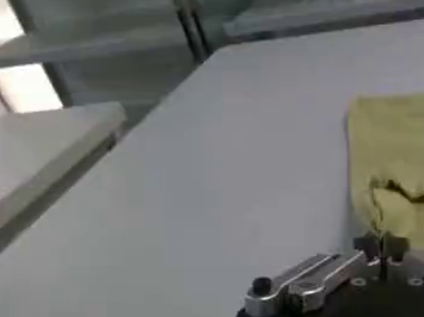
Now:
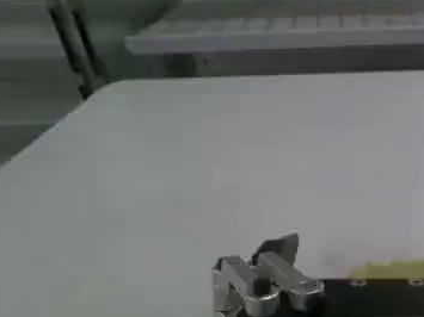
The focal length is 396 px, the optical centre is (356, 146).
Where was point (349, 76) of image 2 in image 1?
[374, 28]
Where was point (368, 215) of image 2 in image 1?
[364, 92]
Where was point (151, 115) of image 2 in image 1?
[248, 61]
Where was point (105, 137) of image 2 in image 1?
[224, 73]
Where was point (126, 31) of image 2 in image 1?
[225, 19]
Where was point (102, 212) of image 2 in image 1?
[228, 102]
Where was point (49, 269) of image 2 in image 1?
[209, 121]
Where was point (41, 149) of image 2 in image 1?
[193, 81]
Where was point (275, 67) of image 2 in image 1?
hidden
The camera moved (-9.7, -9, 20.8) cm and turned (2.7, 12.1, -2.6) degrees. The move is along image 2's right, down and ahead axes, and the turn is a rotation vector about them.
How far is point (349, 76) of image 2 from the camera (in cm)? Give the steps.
In image 1: (374, 28)
Lens distortion: small
Without the rotation = (374, 28) rotated by (-2.7, -12.1, 2.6) degrees = (295, 46)
Disparity in x = 295 - 349 = -54 px
Pixels from centre = 295 - 356 = -61 px
Depth = (focal length × move right - pixels from centre × move ahead) / disparity = (396 × (-9.7) - (-61) × 20.8) / (-54) = (-3841.2 - (-1268.8)) / (-54) = -2572.4 / (-54) = 47.6 cm
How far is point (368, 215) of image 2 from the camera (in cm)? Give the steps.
In image 1: (364, 92)
Lens distortion: small
Without the rotation = (364, 92) rotated by (-2.7, -12.1, 2.6) degrees = (282, 109)
Disparity in y = 109 - 215 = -106 px
Pixels from centre = 109 - 146 = -37 px
Depth = (focal length × move down - pixels from centre × move ahead) / disparity = (396 × (-9) - (-37) × 20.8) / (-106) = (-3564 - (-769.6)) / (-106) = -2794.4 / (-106) = 26.4 cm
